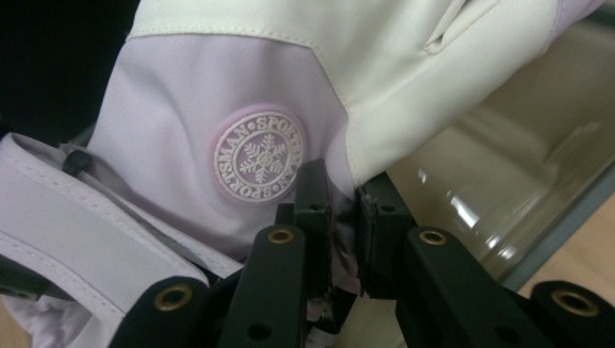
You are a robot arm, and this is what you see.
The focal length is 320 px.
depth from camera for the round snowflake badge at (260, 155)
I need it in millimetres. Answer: Maybe 87 mm.
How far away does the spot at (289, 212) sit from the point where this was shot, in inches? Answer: I'd estimate 3.3 in.
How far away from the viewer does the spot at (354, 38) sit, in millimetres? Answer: The depth is 83 mm.
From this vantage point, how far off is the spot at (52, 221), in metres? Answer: The spot at (52, 221) sits about 0.102 m away.
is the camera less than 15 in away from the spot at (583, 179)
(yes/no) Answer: yes
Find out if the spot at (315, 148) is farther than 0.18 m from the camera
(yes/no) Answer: no
